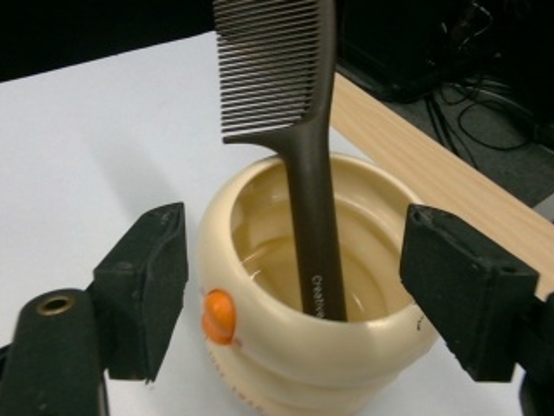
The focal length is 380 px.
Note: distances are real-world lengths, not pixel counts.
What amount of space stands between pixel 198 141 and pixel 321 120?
0.193 meters

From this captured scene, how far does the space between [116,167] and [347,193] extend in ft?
0.625

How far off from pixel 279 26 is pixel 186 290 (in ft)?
0.511

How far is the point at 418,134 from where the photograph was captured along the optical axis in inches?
15.34

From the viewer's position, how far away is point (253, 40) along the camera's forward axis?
14.9 centimetres

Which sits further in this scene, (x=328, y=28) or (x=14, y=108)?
(x=14, y=108)

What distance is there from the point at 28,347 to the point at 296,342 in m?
0.081

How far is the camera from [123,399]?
18.5 cm

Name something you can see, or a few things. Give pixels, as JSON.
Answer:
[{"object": "cup", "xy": [303, 304]}]

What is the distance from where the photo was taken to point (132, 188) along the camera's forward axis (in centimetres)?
27.5

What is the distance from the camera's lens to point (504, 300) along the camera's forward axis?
0.224 ft

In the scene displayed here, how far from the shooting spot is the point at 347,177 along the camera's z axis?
176 mm

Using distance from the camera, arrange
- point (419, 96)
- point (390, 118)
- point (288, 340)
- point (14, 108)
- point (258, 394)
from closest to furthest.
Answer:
point (288, 340) → point (258, 394) → point (14, 108) → point (390, 118) → point (419, 96)

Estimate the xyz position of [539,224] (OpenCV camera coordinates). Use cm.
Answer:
(21.8, 1.4, 32.0)

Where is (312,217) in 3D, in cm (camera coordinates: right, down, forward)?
(1.3, 0.3, 13.9)

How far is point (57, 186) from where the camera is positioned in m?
0.270

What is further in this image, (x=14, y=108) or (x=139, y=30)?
(x=139, y=30)

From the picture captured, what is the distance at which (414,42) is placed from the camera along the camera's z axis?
4.540ft
